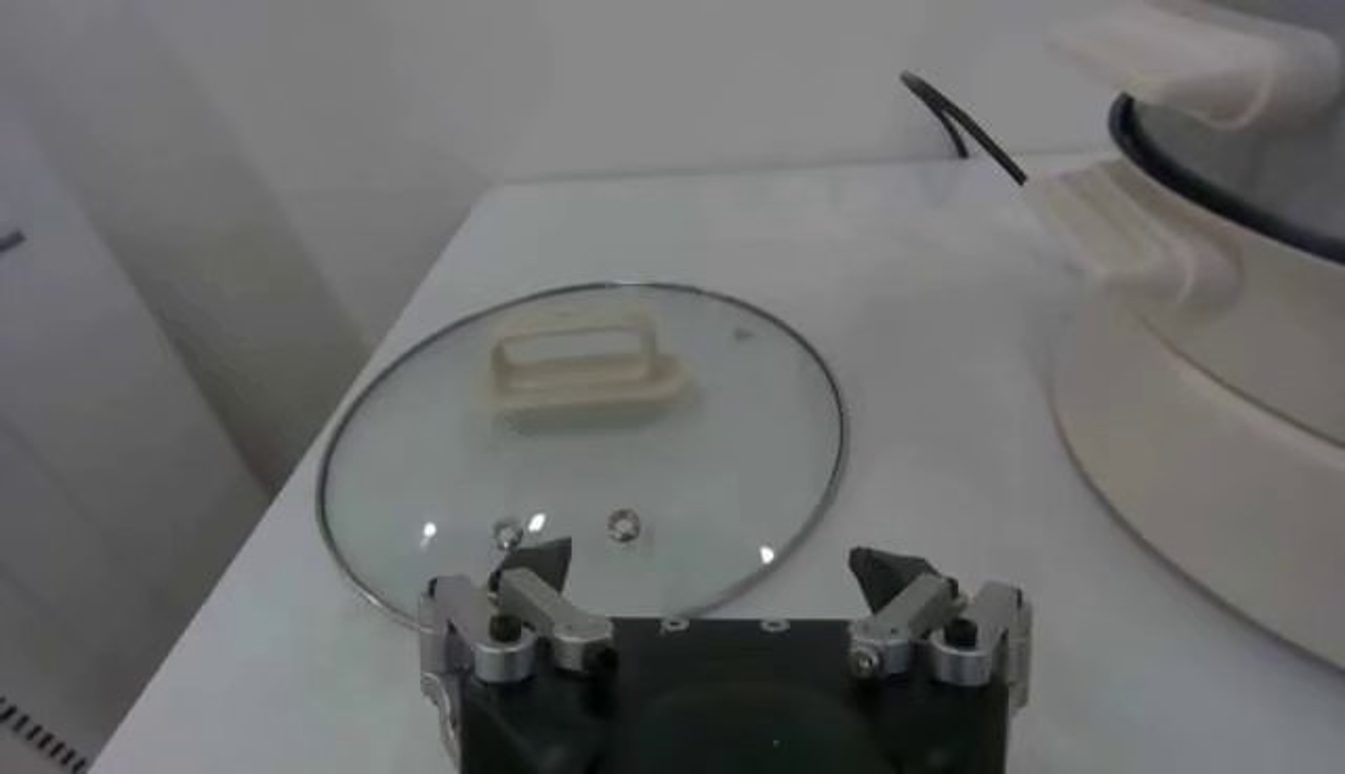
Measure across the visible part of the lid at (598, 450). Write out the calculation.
Actual size ≈ 27.4 cm
Opposite edges: (325, 459), (846, 443)
Size in pixels = √((846 − 325)² + (459 − 443)²) = 521 px
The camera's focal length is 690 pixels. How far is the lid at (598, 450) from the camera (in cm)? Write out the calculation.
Distance from the camera = focal length × actual size / size in pixels = 690 × 27.4 / 521 = 36.3 cm
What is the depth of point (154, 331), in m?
0.590
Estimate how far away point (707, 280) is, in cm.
49.3
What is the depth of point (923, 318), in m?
0.440
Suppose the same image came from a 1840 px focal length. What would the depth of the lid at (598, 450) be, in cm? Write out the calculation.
Distance from the camera = focal length × actual size / size in pixels = 1840 × 27.4 / 521 = 96.8 cm
